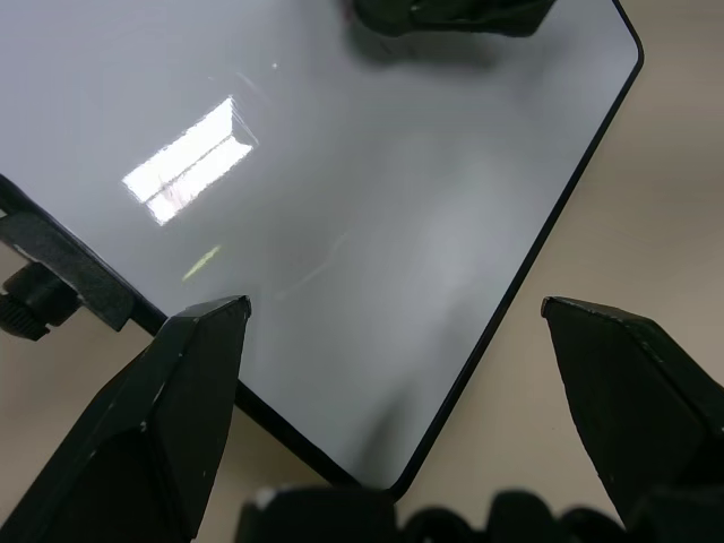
Need depth of the spot at pixel (284, 224) from the camera. [cm] Round it. Answer in JSON.
Answer: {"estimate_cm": 12}
Depth to the spot at pixel (563, 351), please. [cm] Round it. Answer in JSON.
Answer: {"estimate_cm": 10}
Depth of the spot at pixel (519, 259) from the viewer in cm? Round it. Answer in JSON.
Answer: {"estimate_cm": 16}
Seen from the camera, which is farther off, the spot at pixel (450, 205) or the spot at pixel (641, 381)? Answer in JSON.
Answer: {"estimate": "spot at pixel (450, 205)"}
Give me the depth of the spot at pixel (162, 243). [cm] Round it. Answer in JSON.
Answer: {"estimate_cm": 10}
Please determine how far apart the spot at pixel (450, 205) and the spot at pixel (641, 381) are. [cm] Round it. Answer in JSON.
Answer: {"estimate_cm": 9}
The spot at pixel (489, 329) is how far from the camera in cm? Round it. Answer in JSON.
Answer: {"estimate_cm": 15}
Estimate the true distance between the spot at pixel (162, 243) and the spot at pixel (563, 351). [cm] Round it. Answer in JSON.
Answer: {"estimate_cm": 9}
